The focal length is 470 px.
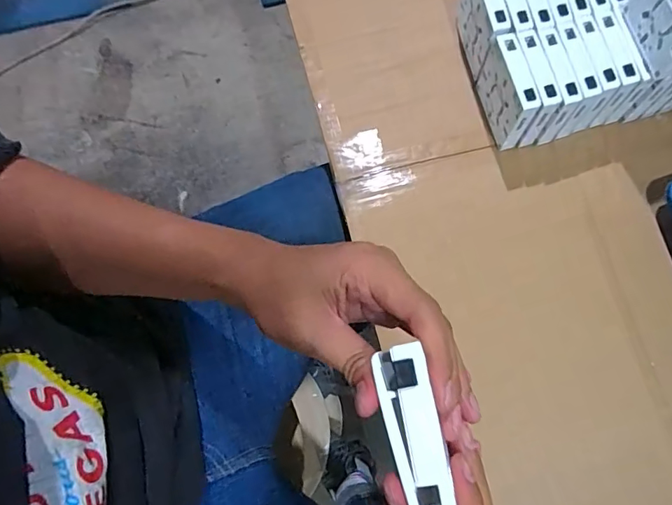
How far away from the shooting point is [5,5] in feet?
4.92

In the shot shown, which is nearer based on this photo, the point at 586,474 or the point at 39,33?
the point at 586,474

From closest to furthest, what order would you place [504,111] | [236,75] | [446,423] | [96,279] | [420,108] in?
1. [446,423]
2. [96,279]
3. [504,111]
4. [420,108]
5. [236,75]

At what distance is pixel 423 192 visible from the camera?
53.1 centimetres

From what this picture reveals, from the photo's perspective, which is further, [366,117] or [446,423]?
[366,117]

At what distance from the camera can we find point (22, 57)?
5.063ft

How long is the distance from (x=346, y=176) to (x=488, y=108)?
183mm

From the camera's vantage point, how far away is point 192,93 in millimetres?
1450

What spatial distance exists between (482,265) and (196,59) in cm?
125.4

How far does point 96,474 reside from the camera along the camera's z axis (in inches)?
11.76

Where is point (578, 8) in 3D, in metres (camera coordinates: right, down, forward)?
(0.253, -0.252, 0.483)

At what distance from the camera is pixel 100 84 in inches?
57.86

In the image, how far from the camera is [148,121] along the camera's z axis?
4.691ft

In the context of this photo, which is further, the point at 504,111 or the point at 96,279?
the point at 504,111

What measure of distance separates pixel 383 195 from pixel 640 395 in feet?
1.14

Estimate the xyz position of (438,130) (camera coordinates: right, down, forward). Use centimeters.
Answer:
(12.1, -14.0, 54.8)

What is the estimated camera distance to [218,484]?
401 mm

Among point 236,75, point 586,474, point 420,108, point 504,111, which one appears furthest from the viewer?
point 236,75

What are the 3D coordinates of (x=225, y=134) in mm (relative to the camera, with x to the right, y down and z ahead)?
(-311, -334, 1420)

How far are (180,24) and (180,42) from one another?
7.9 cm

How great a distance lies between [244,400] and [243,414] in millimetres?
13

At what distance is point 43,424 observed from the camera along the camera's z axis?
28.9cm

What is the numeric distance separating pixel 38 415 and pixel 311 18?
0.51 m
